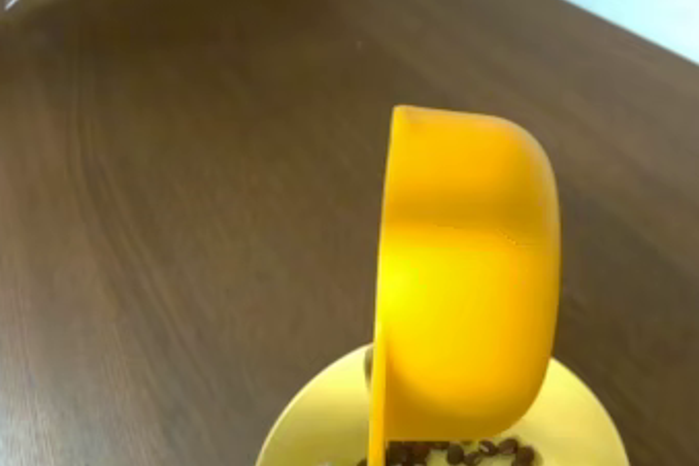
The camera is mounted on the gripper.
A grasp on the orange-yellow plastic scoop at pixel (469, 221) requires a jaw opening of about 2.7 cm.
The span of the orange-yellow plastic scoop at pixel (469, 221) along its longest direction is 5.2 cm.
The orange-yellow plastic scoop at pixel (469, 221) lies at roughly 9.9 cm from the camera.
